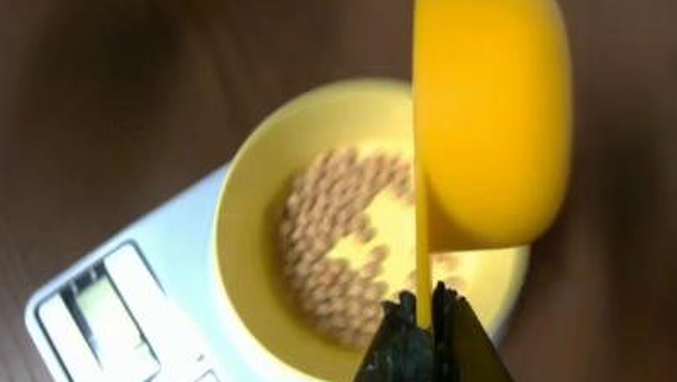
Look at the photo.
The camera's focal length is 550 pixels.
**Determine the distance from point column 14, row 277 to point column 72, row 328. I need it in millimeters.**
~51 millimeters

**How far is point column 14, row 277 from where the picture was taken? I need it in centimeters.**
~30.3 centimeters

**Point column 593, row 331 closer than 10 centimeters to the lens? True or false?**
false

